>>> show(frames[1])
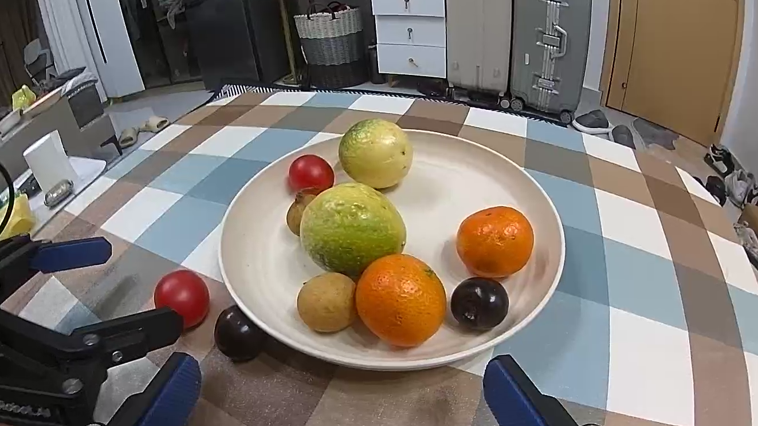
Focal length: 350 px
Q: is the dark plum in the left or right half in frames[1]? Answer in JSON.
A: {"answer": "left"}
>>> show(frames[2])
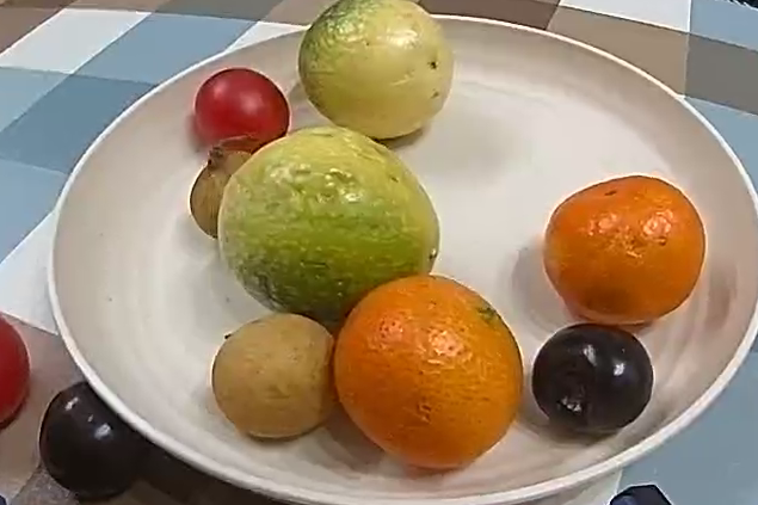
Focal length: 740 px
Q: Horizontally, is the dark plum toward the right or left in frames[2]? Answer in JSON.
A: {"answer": "left"}
